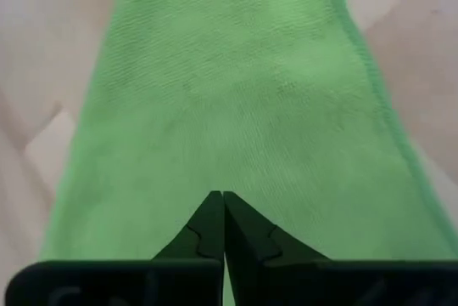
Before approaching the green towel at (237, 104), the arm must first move 1 centimeter to the right and 3 centimeters up.
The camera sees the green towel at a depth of 15 centimeters.
